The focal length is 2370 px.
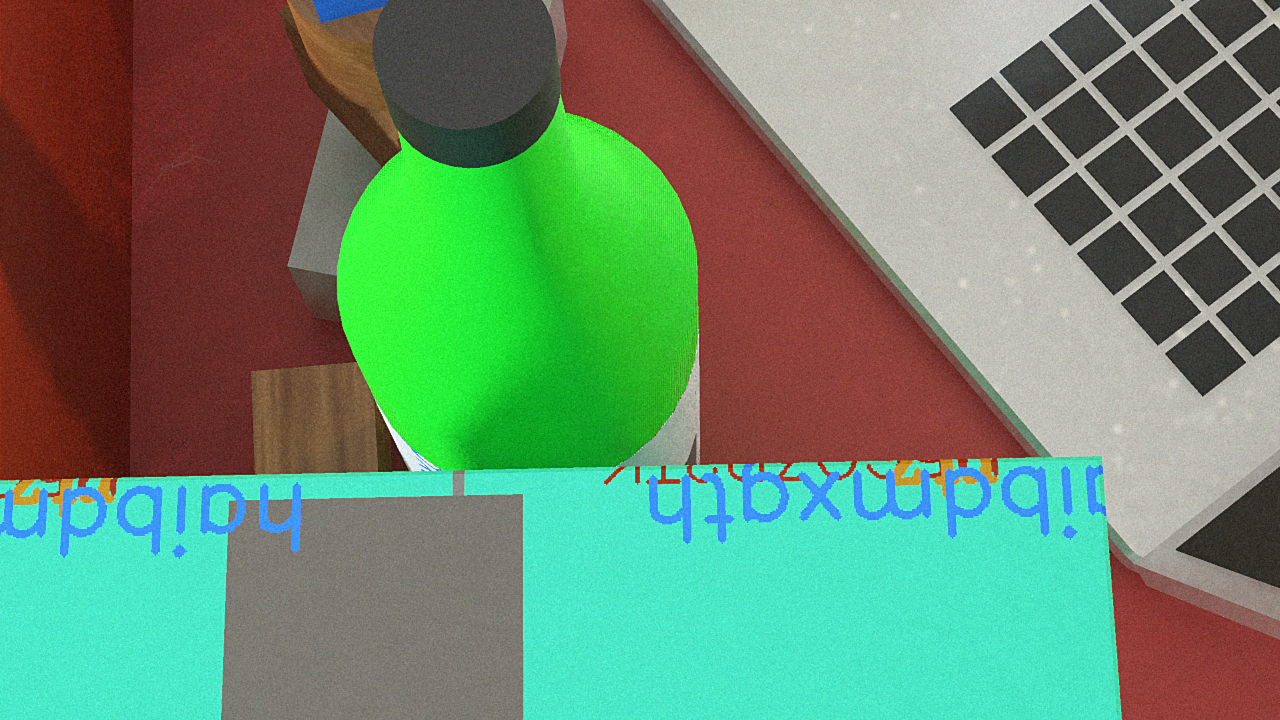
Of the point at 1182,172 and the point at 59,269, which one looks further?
the point at 1182,172

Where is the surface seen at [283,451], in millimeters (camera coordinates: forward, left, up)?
(647, 97, -25)

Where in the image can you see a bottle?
[515,260]

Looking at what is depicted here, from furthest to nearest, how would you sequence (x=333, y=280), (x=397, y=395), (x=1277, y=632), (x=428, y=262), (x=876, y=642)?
(x=333, y=280)
(x=1277, y=632)
(x=397, y=395)
(x=428, y=262)
(x=876, y=642)

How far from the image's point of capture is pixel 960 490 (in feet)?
1.174

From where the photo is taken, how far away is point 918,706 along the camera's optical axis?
0.348 metres

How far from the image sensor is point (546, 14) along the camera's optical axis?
38.9 centimetres

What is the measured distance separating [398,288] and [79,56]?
0.736 ft

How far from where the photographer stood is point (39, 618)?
356 mm

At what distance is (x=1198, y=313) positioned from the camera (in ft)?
2.207

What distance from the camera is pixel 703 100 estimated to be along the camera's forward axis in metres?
0.710

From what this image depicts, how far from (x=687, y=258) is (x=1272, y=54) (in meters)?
0.276

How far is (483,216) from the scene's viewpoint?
1.385 ft

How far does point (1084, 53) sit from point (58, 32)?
0.960ft

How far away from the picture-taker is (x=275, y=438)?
64.8 centimetres

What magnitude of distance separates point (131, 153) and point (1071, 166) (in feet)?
0.911

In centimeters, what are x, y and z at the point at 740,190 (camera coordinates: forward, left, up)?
(70.1, -3.0, 5.0)

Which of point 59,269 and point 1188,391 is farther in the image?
point 1188,391
